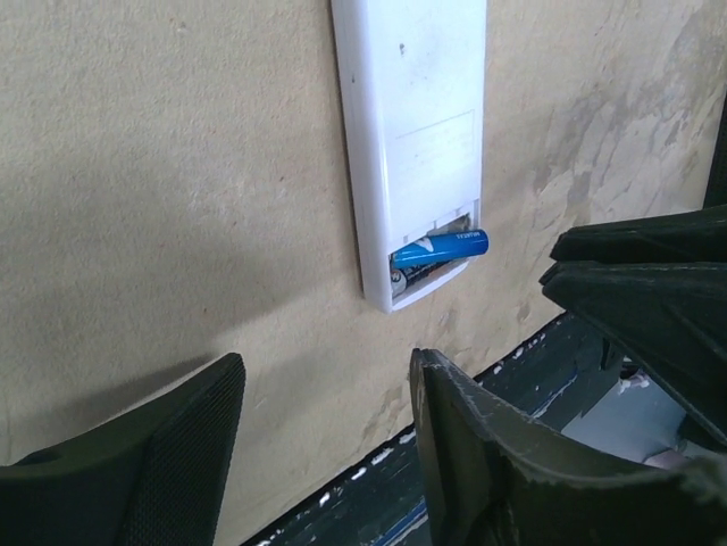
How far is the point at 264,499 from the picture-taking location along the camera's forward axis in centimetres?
19.3

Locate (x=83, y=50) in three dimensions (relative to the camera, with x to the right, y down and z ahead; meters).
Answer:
(-0.060, -0.048, 0.104)

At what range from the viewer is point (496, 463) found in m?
0.074

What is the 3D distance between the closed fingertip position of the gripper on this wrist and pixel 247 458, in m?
0.063

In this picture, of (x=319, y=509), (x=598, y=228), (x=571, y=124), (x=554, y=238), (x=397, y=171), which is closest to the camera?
(x=397, y=171)

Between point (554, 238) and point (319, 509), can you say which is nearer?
point (319, 509)

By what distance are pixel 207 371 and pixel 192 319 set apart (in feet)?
0.084

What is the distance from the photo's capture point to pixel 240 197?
14.1 cm

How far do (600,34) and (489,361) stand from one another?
0.582 ft

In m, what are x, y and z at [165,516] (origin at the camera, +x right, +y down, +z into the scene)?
(-0.035, 0.042, 0.084)

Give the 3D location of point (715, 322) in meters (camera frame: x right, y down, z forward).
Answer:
(0.106, 0.015, 0.147)

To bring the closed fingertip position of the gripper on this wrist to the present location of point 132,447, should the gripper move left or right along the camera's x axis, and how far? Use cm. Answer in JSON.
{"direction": "left", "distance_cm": 2.9}

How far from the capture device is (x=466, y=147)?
0.172 metres

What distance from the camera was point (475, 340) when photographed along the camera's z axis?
0.261 m

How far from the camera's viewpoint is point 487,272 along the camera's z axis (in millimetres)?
245

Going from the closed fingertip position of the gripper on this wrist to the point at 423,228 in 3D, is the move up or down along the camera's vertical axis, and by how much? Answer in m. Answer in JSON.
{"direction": "up", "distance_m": 0.041}

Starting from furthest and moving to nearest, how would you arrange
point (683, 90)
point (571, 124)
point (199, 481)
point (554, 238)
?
1. point (683, 90)
2. point (554, 238)
3. point (571, 124)
4. point (199, 481)

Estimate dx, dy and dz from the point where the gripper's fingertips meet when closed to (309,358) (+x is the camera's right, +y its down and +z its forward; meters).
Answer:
(-0.011, 0.006, 0.035)

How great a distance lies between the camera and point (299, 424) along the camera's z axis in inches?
7.55

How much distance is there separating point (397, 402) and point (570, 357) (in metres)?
0.180

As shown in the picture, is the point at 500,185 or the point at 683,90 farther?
the point at 683,90

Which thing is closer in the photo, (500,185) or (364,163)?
(364,163)

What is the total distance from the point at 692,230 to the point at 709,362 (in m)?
0.043

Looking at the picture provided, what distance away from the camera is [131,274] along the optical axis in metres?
0.128

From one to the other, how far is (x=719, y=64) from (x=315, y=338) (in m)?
0.375

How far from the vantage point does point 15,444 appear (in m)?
0.123

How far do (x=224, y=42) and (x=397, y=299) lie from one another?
103 mm
